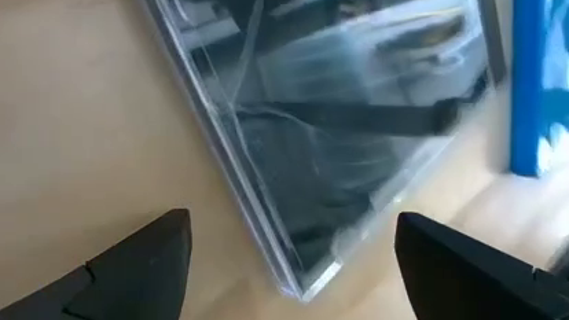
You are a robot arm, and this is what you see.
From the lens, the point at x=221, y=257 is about 12.8 cm away.
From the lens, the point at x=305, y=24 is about 13.4 cm away.
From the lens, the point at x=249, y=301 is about 13.7 cm away.
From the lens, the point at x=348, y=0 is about 14.5 cm away.
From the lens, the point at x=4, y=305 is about 9.3 cm away.
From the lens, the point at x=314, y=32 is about 13.7 cm away.
